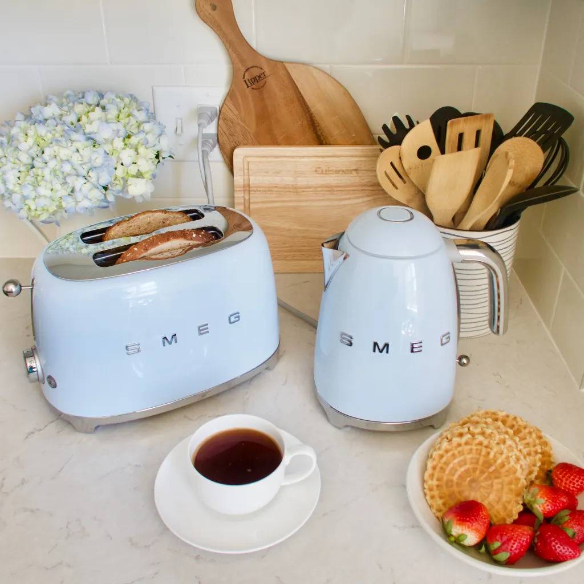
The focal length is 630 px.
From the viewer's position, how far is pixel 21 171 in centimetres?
90

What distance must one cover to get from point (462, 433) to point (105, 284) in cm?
41

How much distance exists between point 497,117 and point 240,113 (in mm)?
425

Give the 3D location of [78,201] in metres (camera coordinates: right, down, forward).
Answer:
(-0.31, -0.13, 0.92)

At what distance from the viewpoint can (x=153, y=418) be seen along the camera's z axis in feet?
2.63

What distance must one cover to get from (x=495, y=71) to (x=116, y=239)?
655 millimetres

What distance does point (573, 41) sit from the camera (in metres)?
0.88

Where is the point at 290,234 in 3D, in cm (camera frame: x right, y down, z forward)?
(0, -10, 107)

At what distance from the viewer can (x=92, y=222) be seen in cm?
113

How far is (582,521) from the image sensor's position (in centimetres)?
60

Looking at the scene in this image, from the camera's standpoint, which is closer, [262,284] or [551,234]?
[262,284]

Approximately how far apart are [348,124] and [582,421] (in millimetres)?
572

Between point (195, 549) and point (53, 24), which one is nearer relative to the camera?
point (195, 549)

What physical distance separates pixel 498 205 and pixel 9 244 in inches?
33.1

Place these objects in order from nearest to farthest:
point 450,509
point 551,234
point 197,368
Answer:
1. point 450,509
2. point 197,368
3. point 551,234

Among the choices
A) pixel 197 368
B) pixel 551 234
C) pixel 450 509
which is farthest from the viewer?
pixel 551 234

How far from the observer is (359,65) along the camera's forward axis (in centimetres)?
101

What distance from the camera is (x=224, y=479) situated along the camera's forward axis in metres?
0.64

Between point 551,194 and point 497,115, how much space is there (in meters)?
0.30

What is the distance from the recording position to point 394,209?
0.70 metres

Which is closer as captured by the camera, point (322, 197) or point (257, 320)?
point (257, 320)

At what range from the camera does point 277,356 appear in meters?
0.88

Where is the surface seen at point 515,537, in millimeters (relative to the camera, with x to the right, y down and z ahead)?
(208, 228, 588)
